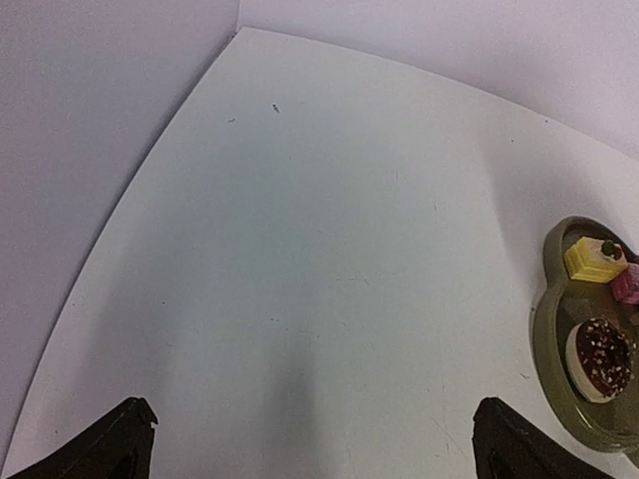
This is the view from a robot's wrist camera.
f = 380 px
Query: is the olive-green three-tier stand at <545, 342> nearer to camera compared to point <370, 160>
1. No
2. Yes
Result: 2
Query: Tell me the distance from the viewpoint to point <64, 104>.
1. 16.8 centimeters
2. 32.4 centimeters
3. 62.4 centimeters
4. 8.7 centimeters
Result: 1
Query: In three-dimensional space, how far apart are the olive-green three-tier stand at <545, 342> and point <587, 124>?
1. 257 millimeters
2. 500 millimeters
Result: 2
